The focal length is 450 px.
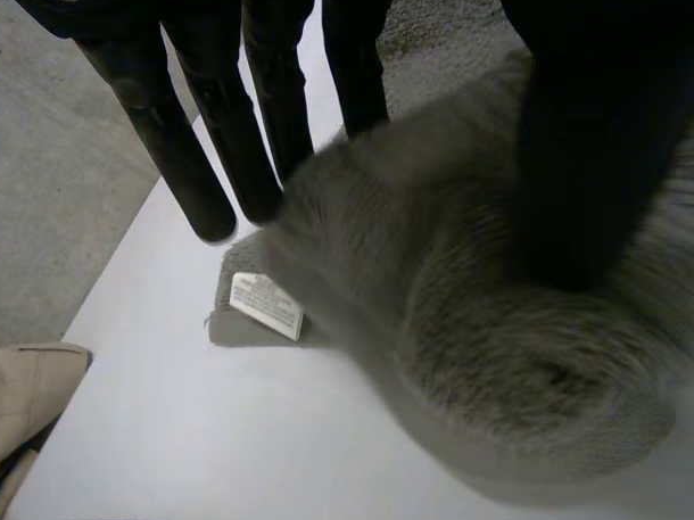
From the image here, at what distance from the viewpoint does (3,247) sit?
495 mm

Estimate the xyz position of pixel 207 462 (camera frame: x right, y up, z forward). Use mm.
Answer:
(-68, -98, 215)

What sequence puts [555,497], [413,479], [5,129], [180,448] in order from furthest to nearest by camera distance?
1. [5,129]
2. [180,448]
3. [413,479]
4. [555,497]

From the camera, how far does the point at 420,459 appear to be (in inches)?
5.61

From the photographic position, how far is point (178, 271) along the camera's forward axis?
14.42 inches

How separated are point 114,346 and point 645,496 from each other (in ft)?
1.287

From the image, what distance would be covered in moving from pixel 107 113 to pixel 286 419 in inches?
20.25

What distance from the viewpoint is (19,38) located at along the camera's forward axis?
19.36 inches

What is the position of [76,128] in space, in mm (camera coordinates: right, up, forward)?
(-323, 158, 532)

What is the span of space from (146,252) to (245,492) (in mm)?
337

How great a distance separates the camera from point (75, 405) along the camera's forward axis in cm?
37.8

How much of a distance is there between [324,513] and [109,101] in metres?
0.566

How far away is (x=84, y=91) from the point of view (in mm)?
534

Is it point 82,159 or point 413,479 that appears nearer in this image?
point 413,479

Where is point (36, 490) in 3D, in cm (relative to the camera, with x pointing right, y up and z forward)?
(-23.6, -17.6, 33.7)

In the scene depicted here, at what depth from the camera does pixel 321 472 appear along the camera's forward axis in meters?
0.167

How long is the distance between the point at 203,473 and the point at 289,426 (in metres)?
0.060

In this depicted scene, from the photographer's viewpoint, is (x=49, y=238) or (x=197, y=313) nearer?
(x=197, y=313)

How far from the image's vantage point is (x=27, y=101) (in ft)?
1.639

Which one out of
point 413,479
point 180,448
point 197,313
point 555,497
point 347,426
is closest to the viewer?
point 555,497

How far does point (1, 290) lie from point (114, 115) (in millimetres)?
243

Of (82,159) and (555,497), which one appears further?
(82,159)

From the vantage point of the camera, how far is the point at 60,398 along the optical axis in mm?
392
